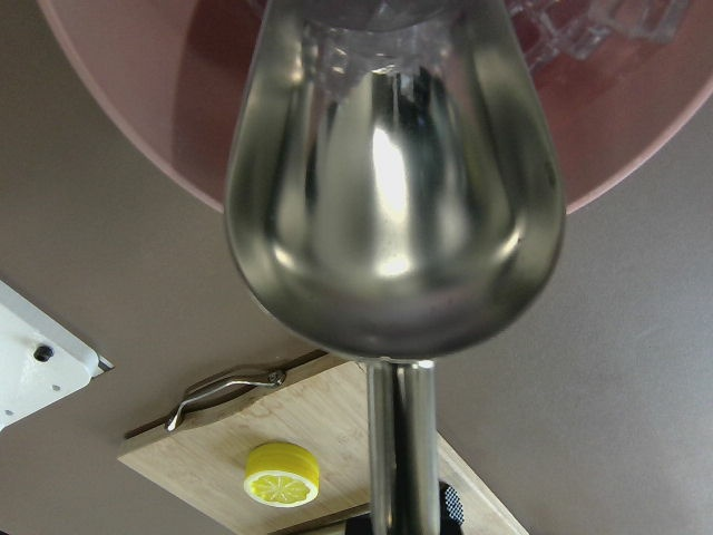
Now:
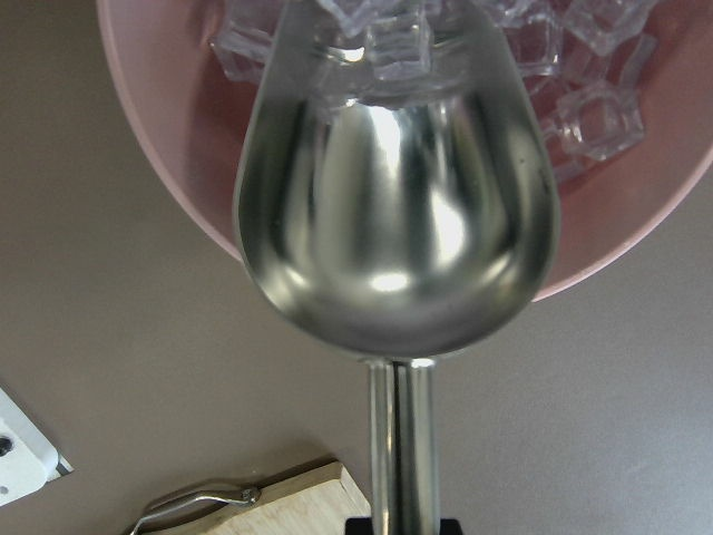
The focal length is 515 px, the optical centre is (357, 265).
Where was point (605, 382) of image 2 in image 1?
[616, 255]
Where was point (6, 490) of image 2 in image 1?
[58, 388]
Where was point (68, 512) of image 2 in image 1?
[118, 400]
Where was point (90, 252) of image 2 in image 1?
[78, 168]
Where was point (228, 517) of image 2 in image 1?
[259, 397]
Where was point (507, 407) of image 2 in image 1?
hidden
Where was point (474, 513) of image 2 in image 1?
[486, 380]
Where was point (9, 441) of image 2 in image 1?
[49, 348]
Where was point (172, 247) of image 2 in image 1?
hidden
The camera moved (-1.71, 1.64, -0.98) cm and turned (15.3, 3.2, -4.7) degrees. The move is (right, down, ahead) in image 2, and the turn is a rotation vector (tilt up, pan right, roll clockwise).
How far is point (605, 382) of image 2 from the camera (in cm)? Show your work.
Match in image 1: (616, 255)
Lens distortion: small
Without the rotation = (616, 255) rotated by (-15.3, -3.2, 4.7) degrees = (584, 414)
Disparity in y = 414 - 382 = 32 px
Pixels from centre = 414 - 265 = 149 px
Depth = (focal length * move down - pixels from centre * move ahead) / disparity = (515 * 1.64 - 149 * (-0.98)) / 32 = (844.6 - (-146.02)) / 32 = 990.62 / 32 = 31.0 cm
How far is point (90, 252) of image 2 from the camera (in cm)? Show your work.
Match in image 1: (78, 168)
Lens distortion: small
Without the rotation = (78, 168) rotated by (-15.3, -3.2, 4.7) degrees = (49, 282)
Disparity in x = 49 - 90 = -41 px
Pixels from centre = 49 - 357 = -308 px
Depth = (focal length * move right - pixels from centre * move ahead) / disparity = (515 * (-1.71) - (-308) * (-0.98)) / (-41) = (-880.65 - 301.84) / (-41) = -1182.49 / (-41) = 28.8 cm
